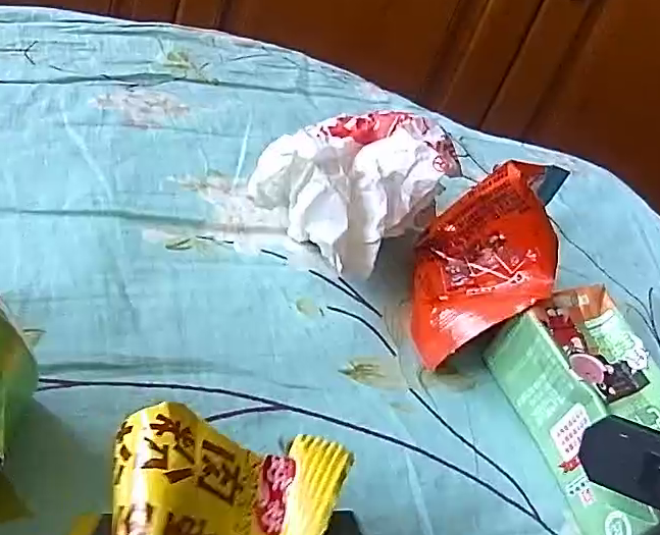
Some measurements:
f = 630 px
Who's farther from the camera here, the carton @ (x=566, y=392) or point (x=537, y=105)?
point (x=537, y=105)
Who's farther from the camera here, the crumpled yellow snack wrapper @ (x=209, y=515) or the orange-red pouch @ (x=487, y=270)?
orange-red pouch
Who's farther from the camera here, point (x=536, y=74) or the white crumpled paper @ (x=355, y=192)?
point (x=536, y=74)
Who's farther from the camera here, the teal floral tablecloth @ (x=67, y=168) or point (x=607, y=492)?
teal floral tablecloth @ (x=67, y=168)
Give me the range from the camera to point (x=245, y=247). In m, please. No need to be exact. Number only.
0.22
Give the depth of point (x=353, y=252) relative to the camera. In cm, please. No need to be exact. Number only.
20
